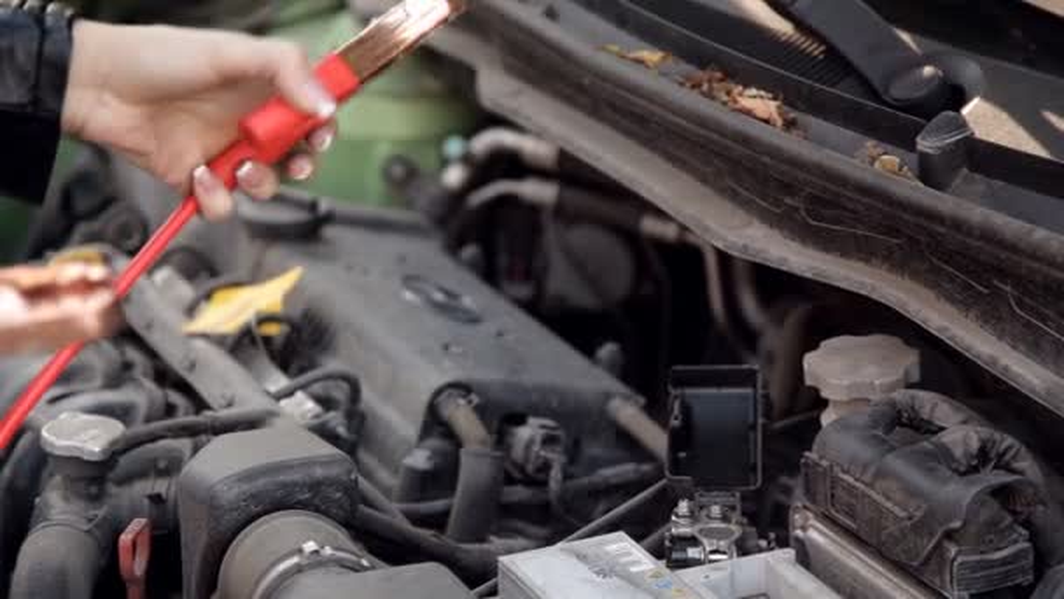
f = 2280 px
<question>Could you estimate how far the engine cover is from the camera? Round it.</question>
<answer>Roughly 175 cm.</answer>
